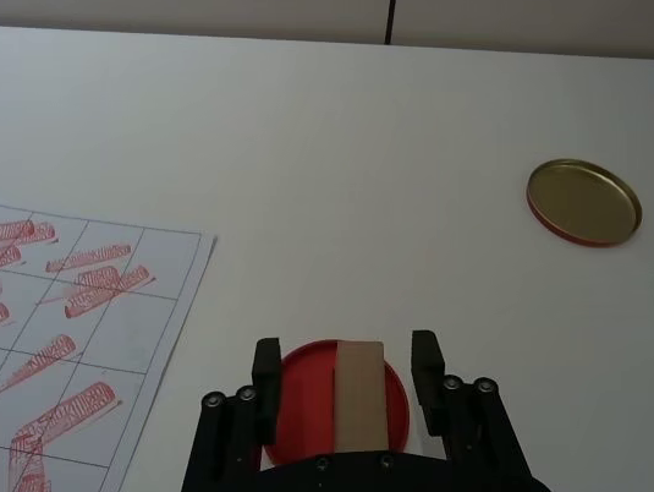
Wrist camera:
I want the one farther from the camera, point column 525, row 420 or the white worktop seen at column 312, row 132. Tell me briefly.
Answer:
Looks like the white worktop seen at column 312, row 132.
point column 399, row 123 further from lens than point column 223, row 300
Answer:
yes
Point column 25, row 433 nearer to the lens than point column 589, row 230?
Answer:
yes
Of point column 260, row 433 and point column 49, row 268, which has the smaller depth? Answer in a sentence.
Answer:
It looks like point column 260, row 433 is nearer.
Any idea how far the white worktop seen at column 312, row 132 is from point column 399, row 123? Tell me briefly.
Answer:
Roughly 0.061 metres in a straight line.
